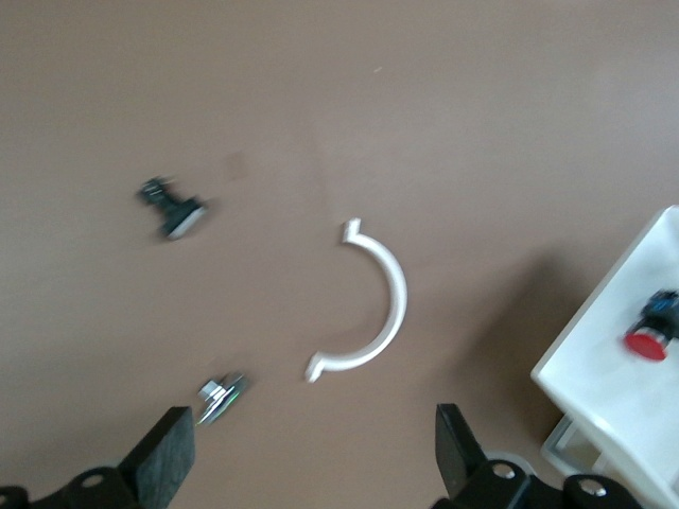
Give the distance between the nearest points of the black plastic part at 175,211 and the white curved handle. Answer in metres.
0.160 m
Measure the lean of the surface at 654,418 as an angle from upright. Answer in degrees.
73 deg
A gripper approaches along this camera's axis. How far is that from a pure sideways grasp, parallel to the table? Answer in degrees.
75 deg
